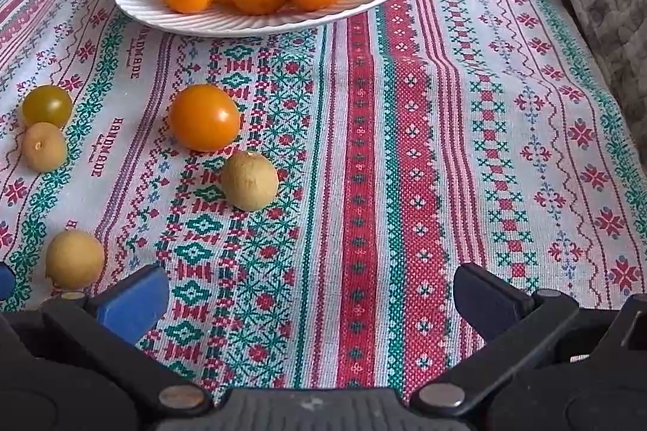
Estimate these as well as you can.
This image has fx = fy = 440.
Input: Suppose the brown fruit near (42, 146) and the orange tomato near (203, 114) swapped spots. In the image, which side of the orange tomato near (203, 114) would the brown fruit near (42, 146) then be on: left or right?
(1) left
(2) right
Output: (2) right
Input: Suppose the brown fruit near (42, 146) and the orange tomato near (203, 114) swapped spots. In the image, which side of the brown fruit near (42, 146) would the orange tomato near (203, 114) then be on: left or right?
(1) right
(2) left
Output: (2) left
